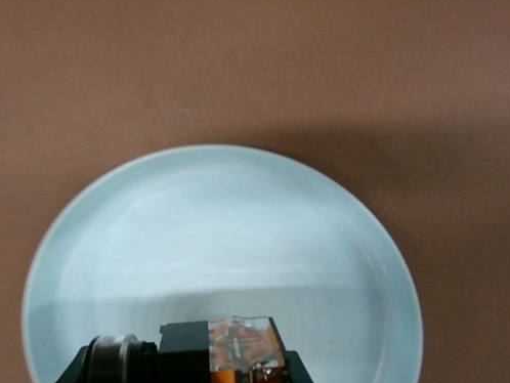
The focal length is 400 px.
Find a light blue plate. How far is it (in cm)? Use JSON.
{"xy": [213, 230], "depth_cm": 18.7}
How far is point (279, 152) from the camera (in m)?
0.181
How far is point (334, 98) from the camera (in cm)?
17.4
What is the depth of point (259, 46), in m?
0.173
